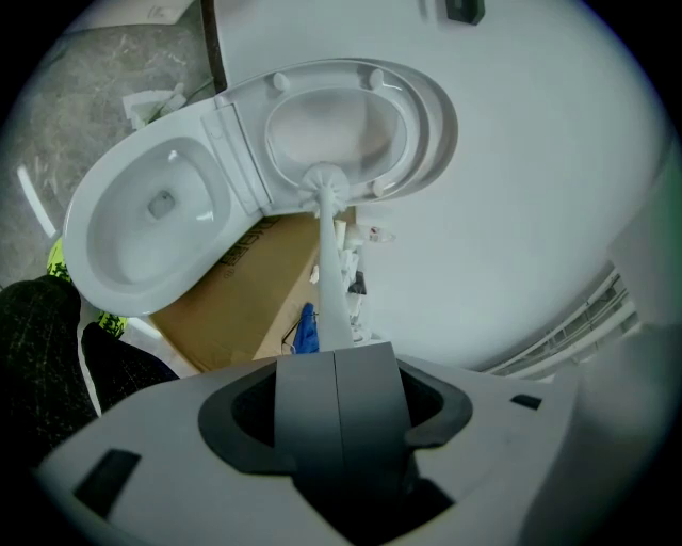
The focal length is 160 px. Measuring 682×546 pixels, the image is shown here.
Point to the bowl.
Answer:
(149,230)

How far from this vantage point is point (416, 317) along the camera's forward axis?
121.7 centimetres

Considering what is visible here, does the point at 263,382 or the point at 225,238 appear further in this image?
the point at 225,238

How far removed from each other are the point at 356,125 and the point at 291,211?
1.069ft

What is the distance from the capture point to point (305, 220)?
554 millimetres

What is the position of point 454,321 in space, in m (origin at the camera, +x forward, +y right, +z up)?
(1.127, 0.914, -0.385)

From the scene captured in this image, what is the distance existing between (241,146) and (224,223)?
0.755 ft

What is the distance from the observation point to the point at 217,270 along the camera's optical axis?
16.25 inches

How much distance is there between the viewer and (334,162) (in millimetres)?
429

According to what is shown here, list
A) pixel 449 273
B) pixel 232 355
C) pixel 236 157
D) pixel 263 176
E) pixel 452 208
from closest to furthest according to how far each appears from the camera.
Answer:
1. pixel 232 355
2. pixel 236 157
3. pixel 263 176
4. pixel 452 208
5. pixel 449 273

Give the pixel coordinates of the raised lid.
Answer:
[357,123]

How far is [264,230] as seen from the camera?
1.727 ft

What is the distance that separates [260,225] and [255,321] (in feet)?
1.276

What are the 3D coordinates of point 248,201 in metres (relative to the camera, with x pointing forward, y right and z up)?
(0.447, -0.300, 0.236)

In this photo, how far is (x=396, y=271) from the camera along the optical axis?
0.909 m

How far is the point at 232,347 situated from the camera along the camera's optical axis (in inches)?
10.95

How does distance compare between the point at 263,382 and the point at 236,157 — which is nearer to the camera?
the point at 263,382

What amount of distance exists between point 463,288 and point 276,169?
109.6cm

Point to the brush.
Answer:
(326, 183)

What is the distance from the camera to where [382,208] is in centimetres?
65.1
